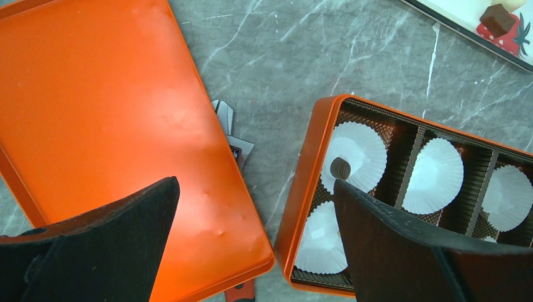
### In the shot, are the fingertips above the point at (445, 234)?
Yes.

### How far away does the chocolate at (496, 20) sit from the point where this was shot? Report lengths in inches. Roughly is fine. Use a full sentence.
Looking through the camera, the chocolate at (496, 20) is about 13 inches away.

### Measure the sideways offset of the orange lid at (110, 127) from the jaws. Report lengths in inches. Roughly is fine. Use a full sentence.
Centering the tool tip on the orange lid at (110, 127) calls for a sideways translation of 6 inches left.

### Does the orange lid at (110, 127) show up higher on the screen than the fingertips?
Yes.

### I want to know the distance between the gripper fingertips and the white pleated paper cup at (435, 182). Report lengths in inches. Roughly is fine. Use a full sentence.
The white pleated paper cup at (435, 182) sits 11 inches from the gripper's fingertips.

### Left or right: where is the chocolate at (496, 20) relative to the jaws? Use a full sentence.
Horizontally, the chocolate at (496, 20) is offset from the gripper to the right.

